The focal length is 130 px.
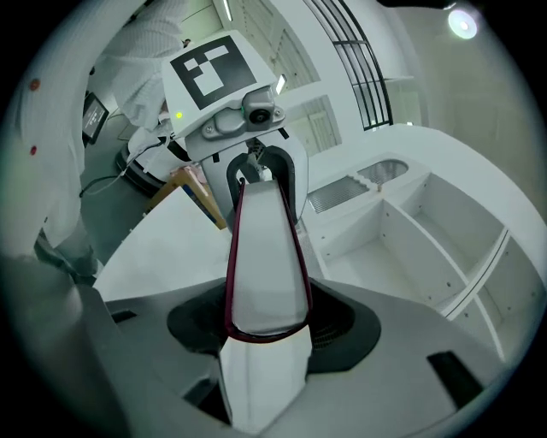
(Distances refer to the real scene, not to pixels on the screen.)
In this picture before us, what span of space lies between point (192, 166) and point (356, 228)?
3.706ft

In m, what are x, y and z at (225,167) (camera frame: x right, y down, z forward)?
(-0.047, -0.047, 0.116)

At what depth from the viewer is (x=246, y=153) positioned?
0.387 feet

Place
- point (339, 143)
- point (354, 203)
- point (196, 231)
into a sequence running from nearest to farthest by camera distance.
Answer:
1. point (354, 203)
2. point (196, 231)
3. point (339, 143)

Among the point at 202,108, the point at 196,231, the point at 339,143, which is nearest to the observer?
the point at 202,108

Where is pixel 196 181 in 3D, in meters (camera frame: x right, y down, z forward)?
(-0.580, -0.257, 0.863)

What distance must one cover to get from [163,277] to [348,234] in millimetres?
742

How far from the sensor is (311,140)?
9.931 feet

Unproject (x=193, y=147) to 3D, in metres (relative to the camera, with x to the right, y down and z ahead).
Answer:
(-0.077, -0.066, 0.103)

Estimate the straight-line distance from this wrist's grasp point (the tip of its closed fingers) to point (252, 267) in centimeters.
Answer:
1.6

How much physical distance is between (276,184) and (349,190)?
480mm

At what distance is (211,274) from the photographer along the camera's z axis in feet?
1.900

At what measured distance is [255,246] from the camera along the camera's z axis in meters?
0.113

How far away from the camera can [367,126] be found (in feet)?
5.487

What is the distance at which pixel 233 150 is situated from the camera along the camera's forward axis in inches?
4.48

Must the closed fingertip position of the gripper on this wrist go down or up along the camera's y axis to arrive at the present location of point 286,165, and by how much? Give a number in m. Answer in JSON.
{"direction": "up", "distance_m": 0.109}

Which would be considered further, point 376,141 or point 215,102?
point 376,141

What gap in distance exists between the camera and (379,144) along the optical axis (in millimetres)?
1168

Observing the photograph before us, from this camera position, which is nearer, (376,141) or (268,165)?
(268,165)

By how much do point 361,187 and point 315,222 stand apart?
0.858ft

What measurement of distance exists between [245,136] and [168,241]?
1.843ft

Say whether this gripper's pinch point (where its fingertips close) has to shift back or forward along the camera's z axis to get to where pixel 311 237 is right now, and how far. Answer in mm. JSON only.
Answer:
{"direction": "forward", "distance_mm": 337}

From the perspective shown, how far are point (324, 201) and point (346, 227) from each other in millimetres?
145

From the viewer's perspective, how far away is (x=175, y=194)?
57.4cm

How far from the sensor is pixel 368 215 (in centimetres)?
42.8

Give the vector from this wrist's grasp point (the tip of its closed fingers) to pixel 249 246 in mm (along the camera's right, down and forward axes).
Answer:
(-15, -26, 6)

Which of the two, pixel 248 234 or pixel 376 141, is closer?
pixel 248 234
